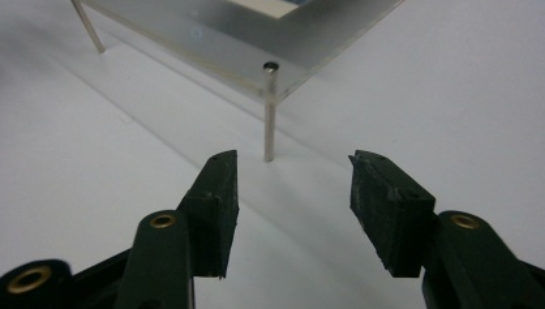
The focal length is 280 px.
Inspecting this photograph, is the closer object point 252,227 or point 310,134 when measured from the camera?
point 252,227

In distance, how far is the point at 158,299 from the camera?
47mm

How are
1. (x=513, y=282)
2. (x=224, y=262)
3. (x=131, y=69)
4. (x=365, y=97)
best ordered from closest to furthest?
(x=513, y=282) < (x=224, y=262) < (x=365, y=97) < (x=131, y=69)

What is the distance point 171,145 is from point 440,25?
0.799 ft

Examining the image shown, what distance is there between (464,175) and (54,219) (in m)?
0.259

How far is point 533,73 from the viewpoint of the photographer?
0.672 feet

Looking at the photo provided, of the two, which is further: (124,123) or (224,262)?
(124,123)

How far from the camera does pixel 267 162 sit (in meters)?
0.189

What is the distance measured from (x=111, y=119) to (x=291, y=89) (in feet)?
0.474

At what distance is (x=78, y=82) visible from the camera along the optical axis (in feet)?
0.827

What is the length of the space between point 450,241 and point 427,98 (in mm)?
170

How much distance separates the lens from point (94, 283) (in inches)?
2.45

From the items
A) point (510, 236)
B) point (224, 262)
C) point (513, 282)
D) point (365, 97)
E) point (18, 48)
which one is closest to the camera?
point (513, 282)

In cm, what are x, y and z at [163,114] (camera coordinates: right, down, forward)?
(-8.5, -3.2, 22.1)

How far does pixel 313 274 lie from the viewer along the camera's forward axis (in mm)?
149

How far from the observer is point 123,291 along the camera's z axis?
4.9cm

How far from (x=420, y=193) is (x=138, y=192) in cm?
17.1

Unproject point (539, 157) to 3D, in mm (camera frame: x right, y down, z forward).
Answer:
(161, 2, 171)

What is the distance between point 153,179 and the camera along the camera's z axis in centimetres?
19.1

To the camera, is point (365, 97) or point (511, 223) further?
point (365, 97)

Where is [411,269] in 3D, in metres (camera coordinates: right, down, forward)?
(0.036, 0.030, 0.074)

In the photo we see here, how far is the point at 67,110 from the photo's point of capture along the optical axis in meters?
0.235

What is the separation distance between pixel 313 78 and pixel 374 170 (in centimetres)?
15.4
